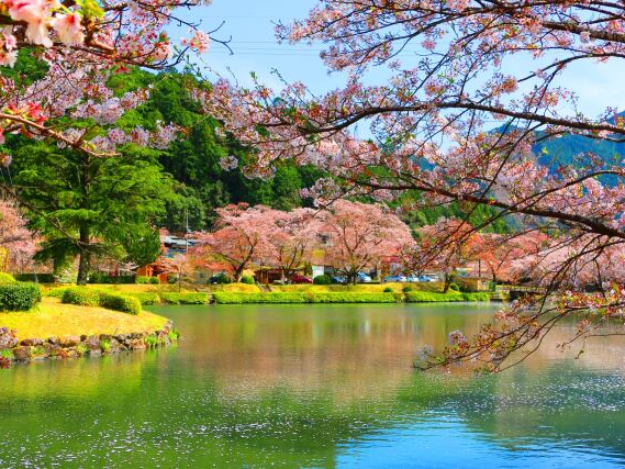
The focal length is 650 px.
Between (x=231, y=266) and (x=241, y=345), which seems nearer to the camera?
(x=241, y=345)

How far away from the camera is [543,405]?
31.8 feet

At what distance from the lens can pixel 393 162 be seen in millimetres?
6128

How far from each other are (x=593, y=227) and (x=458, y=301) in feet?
126

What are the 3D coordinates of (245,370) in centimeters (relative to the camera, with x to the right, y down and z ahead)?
(-130, 263, 1253)

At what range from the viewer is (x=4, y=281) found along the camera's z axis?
19.3 m

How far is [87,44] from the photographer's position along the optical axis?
2572mm

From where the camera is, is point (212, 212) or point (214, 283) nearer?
point (214, 283)

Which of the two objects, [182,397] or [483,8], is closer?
[483,8]

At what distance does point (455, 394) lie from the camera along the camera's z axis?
1038 centimetres

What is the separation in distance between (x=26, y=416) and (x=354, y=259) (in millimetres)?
34723

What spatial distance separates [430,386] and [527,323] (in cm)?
561

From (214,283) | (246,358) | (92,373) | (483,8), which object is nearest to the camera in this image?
(483,8)

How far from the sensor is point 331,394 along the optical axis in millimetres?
10228

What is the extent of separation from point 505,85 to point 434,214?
64687 mm

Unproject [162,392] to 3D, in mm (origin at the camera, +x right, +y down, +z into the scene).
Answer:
(-2392, 2514, 10295)

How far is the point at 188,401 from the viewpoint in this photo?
9.66 meters

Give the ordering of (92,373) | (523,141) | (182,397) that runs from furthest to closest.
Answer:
1. (92,373)
2. (182,397)
3. (523,141)

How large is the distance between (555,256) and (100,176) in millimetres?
20642

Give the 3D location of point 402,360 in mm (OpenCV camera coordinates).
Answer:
(1972, 2766, 14204)

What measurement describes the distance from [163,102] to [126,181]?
36.9 meters

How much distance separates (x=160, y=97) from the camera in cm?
6172

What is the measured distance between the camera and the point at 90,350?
14.7 m
